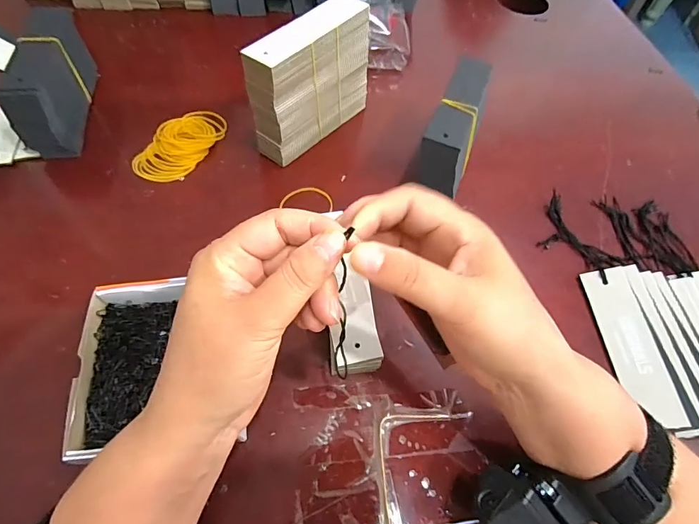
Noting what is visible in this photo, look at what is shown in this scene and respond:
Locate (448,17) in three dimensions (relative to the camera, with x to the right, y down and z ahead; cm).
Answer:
(24.6, -60.8, 100.8)

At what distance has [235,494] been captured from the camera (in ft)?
0.809

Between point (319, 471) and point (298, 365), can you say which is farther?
point (298, 365)

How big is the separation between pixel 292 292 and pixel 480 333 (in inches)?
3.35

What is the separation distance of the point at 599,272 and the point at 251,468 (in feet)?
1.023

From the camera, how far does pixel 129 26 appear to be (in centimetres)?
49.5

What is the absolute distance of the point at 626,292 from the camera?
1.063 ft

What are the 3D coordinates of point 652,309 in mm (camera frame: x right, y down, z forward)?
(239, 37, 316)

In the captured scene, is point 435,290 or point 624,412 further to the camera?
point 624,412

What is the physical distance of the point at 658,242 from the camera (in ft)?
1.224

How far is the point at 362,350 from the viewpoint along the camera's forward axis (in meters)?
0.275

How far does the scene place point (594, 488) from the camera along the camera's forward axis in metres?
0.202

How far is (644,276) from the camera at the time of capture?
0.331 meters

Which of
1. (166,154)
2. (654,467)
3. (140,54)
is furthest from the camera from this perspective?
(140,54)

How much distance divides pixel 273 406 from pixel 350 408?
0.053m

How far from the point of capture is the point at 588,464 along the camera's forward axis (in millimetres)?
201

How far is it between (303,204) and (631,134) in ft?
1.236

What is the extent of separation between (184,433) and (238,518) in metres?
0.104

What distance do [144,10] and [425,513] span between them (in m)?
0.624

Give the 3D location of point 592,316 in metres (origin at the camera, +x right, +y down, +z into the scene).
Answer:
(0.199, 0.045, 0.330)

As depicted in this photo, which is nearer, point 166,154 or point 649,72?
point 166,154

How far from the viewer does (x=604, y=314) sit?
1.061 feet

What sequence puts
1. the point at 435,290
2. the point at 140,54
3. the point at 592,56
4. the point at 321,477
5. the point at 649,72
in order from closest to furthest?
the point at 435,290 → the point at 321,477 → the point at 140,54 → the point at 649,72 → the point at 592,56
